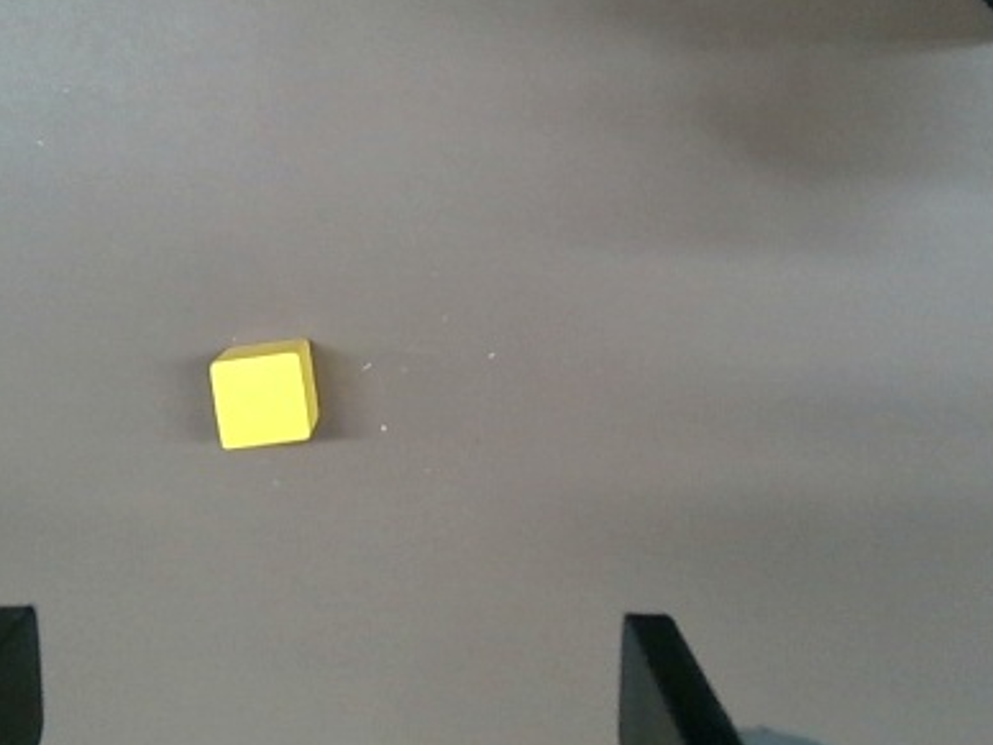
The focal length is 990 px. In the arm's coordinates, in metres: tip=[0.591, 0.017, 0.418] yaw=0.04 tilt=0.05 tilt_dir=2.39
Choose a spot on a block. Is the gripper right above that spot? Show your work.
Block: at (262, 398)
Spot straight below the gripper: (407, 323)
Gap right in the image ≈ -0.077 m
Gap up in the image ≈ -0.034 m
Image right, in the arm's axes = (cos(yaw), sin(yaw)) = (cos(0.04), sin(0.04)) = (0.999, 0.040)
Image up, in the arm's axes = (-sin(yaw), cos(yaw)) = (-0.040, 0.999)
Move = gap right × image right + gap up × image up = -0.077 × (0.999, 0.040) + (-0.034) × (-0.040, 0.999) = (-0.076, -0.037) m
Target = tip + move = (0.591, 0.017) + (-0.076, -0.037) = (0.515, -0.020) m
Length of the move = √((-0.076)² + (-0.037)²) = 0.085 m
Lined up (within 0.02 m)? 0.085 ≥ 0.02, so no
